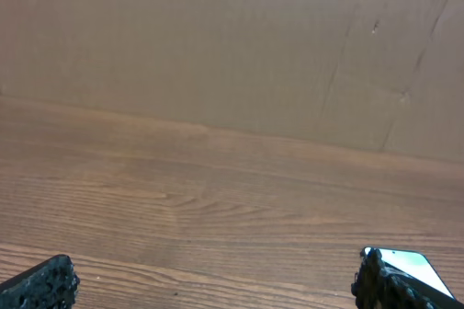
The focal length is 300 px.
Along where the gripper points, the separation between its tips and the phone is 18.7 cm.
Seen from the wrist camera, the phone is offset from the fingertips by 21.6 cm to the right.
